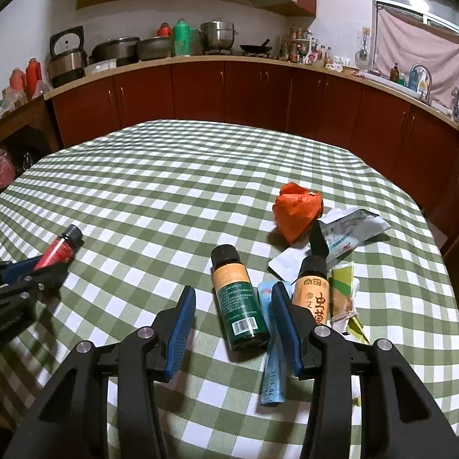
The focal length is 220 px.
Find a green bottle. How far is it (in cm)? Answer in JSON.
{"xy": [239, 300], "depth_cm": 11.8}
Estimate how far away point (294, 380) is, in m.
0.104
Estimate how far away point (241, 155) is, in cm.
32.6
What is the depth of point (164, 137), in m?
0.396
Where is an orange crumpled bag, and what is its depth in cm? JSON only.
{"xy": [295, 212], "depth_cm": 15.5}
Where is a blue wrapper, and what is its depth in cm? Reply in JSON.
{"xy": [270, 353], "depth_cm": 10.4}
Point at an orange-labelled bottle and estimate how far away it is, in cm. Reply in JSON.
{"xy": [313, 293], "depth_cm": 12.0}
